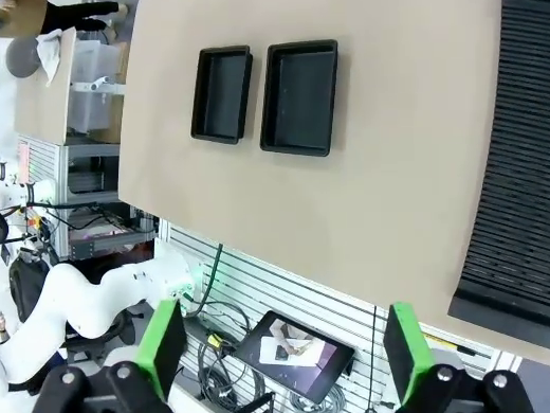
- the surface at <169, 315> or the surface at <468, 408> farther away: surface at <169, 315>
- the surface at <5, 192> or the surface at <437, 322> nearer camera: surface at <437, 322>
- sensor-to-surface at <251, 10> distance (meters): 0.687
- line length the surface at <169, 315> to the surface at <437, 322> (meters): 0.505
